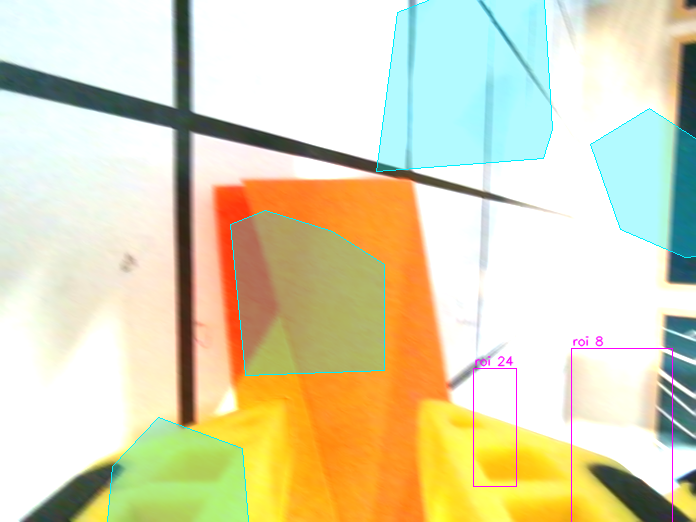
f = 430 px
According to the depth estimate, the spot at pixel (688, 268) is 55 centimetres from the camera.
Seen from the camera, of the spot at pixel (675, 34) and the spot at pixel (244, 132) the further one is the spot at pixel (675, 34).
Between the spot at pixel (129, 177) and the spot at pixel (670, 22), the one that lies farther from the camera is the spot at pixel (670, 22).
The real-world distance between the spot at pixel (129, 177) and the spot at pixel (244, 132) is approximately 3 centimetres.
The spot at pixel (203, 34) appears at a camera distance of 9 centimetres.
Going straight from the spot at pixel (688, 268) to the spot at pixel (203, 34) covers 66 centimetres.
